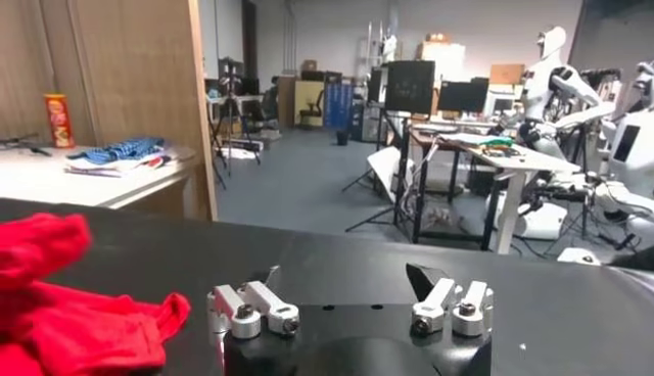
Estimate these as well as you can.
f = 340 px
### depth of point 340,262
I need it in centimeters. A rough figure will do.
59

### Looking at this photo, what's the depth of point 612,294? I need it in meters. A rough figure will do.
0.52

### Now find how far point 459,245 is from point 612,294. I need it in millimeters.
1971

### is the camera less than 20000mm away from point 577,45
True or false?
True

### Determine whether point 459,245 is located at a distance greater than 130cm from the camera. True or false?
True

